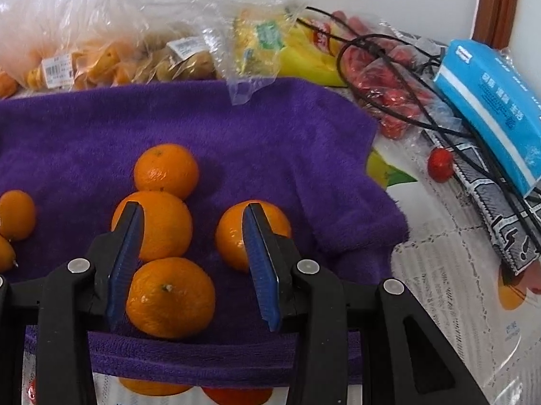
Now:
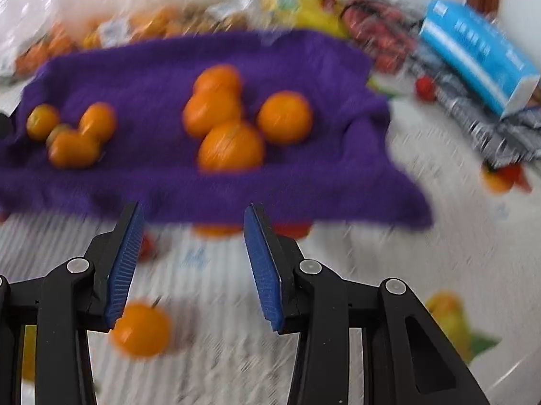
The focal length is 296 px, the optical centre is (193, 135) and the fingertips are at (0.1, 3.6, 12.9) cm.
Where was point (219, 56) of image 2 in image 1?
[177, 114]
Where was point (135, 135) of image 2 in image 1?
[60, 230]
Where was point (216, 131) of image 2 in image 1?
[155, 261]
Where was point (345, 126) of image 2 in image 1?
[341, 252]
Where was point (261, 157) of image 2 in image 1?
[212, 310]
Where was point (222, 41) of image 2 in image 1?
[182, 94]
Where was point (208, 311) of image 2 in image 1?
out of view
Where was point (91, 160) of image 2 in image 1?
[7, 264]
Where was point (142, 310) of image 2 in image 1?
out of view
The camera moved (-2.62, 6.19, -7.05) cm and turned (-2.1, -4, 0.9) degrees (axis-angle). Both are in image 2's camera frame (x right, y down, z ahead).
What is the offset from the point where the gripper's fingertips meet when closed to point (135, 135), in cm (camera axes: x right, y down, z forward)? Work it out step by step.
Same point in image 1: (60, 230)
Lens distortion: too large to triangulate
Estimated depth ≈ 26.4 cm
Right of the camera = (x - centre x) * depth / focal length = (135 - 193) * 26.4 / 296 = -5.2 cm
Down from the camera = (y - centre y) * depth / focal length = (135 - 135) * 26.4 / 296 = 0.0 cm
From the fingertips = (right, down, depth) - fingertips = (-5.2, 0.0, 26.4) - (0.1, 3.6, 12.9) = (-5.3, -3.6, 13.5) cm
Would closing now pinch that exact spot? no
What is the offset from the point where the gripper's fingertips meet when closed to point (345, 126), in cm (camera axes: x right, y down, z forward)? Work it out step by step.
Same point in image 1: (341, 252)
Lens distortion: too large to triangulate
Estimated depth ≈ 20.0 cm
Right of the camera ≈ 11.4 cm
Down from the camera ≈ -0.7 cm
From the fingertips = (right, down, depth) - fingertips = (11.4, -0.7, 20.0) - (0.1, 3.6, 12.9) = (11.3, -4.3, 7.1) cm
Would closing now pinch that exact spot? no
